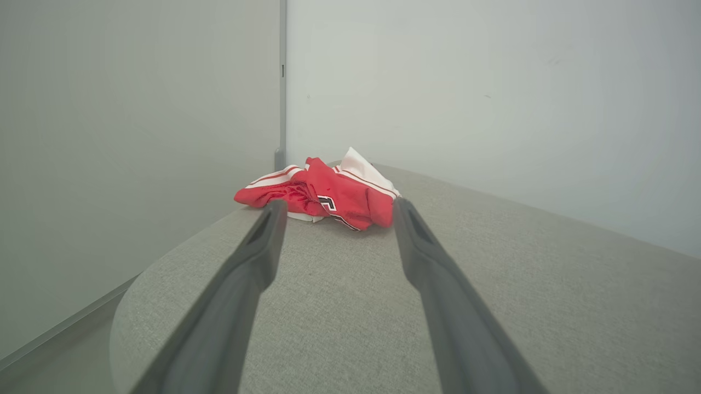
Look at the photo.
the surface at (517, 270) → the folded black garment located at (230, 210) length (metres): Not in this picture
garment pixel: (329, 194)
